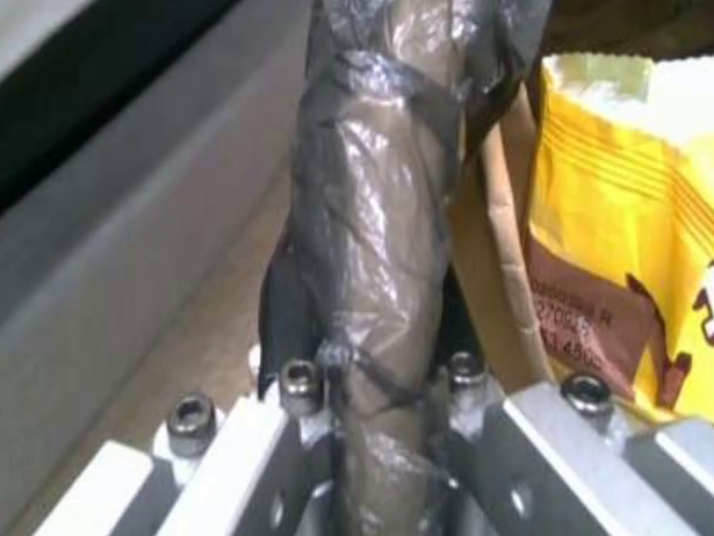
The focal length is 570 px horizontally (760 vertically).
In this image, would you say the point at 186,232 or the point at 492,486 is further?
the point at 186,232

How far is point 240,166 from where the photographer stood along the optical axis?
0.422 metres

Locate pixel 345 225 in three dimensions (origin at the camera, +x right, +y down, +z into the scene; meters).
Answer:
(-0.003, -0.006, 0.111)

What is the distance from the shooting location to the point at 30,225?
24.6 cm

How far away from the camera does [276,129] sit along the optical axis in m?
0.454

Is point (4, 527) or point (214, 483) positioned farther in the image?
point (4, 527)

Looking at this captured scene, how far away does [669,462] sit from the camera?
8.7cm

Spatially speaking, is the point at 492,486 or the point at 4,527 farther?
the point at 4,527

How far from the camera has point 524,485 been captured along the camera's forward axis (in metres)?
0.092

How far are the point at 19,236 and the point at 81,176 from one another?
3.6cm

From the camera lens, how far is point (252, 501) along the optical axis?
8.3cm

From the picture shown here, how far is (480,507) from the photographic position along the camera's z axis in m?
0.104

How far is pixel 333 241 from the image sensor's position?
0.112m

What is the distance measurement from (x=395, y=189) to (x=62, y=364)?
0.927ft

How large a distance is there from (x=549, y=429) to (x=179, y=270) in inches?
14.00

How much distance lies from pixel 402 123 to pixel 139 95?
0.206 metres

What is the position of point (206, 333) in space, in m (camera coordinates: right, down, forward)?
(-0.138, 0.044, 0.509)
